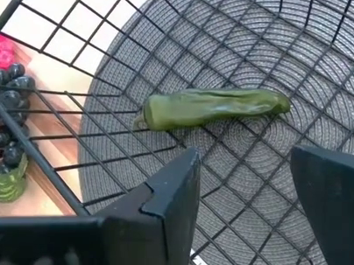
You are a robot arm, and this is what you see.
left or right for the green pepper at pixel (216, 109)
Left.
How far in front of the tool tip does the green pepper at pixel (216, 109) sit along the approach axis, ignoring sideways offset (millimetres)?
131 millimetres.
